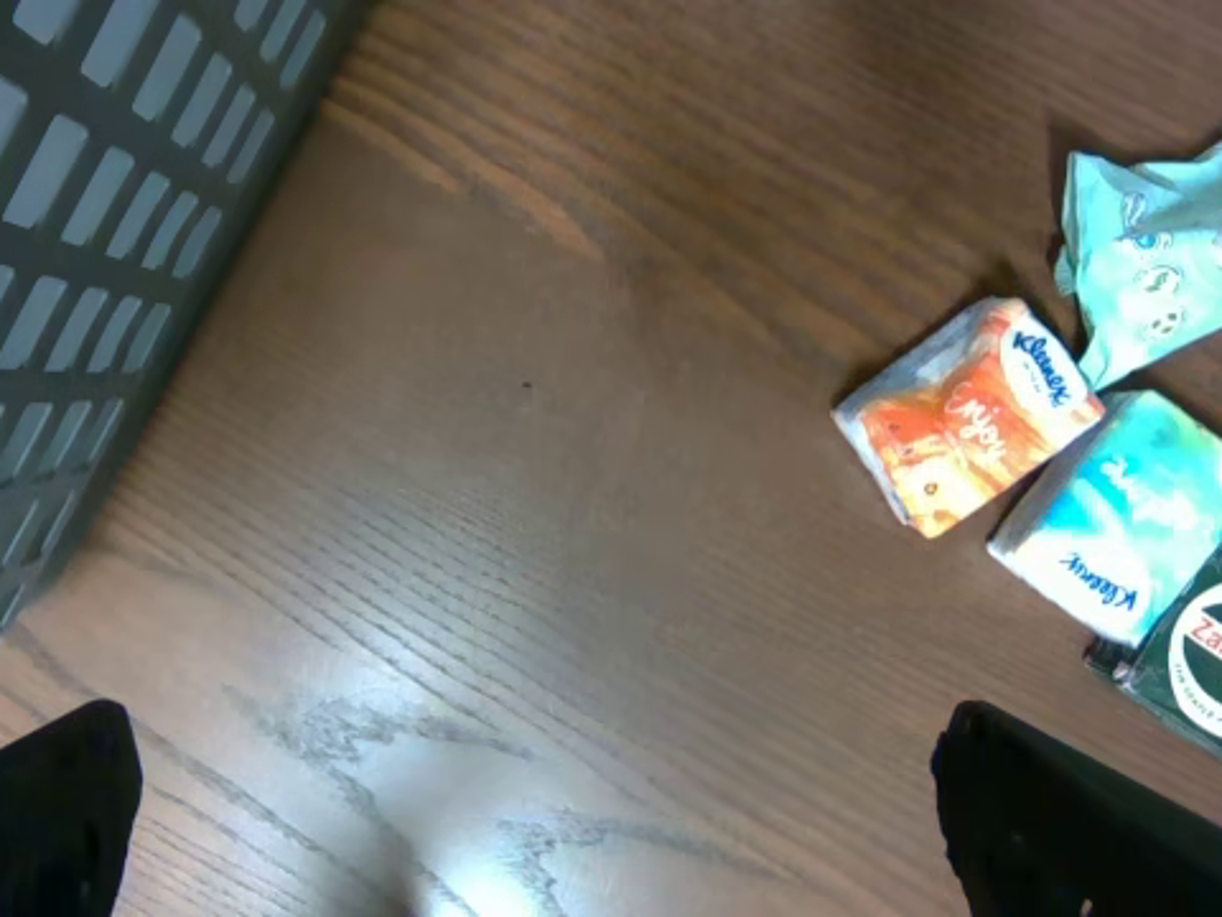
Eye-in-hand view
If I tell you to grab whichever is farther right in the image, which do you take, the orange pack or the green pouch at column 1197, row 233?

The green pouch.

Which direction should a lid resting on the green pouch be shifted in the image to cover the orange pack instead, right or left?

Left.

